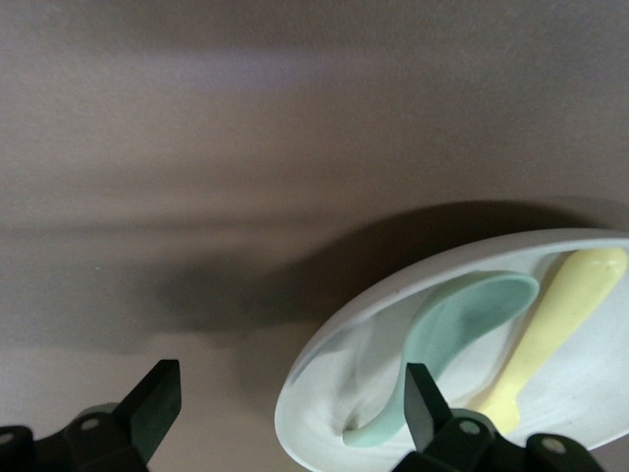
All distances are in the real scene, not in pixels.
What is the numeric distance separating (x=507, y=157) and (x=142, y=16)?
0.111 meters

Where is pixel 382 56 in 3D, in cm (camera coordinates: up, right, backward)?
(4.8, 1.7, -9.9)

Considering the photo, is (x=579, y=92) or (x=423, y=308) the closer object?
(x=579, y=92)

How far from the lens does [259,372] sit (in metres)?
0.187

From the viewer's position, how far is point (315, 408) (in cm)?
18.9

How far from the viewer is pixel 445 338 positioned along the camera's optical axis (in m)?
0.160

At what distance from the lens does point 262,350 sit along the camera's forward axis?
0.176 meters

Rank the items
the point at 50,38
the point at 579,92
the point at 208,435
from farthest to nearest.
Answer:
the point at 208,435 > the point at 579,92 > the point at 50,38

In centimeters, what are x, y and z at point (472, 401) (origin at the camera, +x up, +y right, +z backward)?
(-9.1, 8.7, -21.3)

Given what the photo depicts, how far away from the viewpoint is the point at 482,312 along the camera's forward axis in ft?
0.501

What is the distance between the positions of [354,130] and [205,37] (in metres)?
0.046

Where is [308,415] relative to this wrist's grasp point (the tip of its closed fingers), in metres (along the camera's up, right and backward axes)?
(-0.024, 0.006, -0.023)

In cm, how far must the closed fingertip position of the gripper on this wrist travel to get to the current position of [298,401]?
1.5

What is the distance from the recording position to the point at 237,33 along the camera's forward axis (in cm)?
9.3

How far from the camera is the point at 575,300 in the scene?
15.4 centimetres

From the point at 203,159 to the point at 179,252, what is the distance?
0.039 meters

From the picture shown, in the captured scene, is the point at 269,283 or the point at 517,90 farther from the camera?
the point at 269,283

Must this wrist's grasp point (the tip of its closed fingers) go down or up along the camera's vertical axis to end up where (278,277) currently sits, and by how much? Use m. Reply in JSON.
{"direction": "up", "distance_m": 0.048}

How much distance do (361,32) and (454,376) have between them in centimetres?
17.1

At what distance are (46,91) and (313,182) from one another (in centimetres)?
7.5

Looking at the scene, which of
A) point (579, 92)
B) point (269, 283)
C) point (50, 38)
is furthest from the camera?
point (269, 283)

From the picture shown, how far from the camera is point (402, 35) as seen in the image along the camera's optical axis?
0.096 meters

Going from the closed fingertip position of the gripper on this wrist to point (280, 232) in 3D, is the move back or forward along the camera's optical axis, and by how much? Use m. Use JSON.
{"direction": "back", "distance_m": 0.030}

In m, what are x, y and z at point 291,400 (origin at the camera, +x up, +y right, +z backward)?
(-0.070, -0.011, -0.165)

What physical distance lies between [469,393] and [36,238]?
0.704 ft

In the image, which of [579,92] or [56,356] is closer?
[579,92]

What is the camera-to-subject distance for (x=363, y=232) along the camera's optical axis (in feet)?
0.452
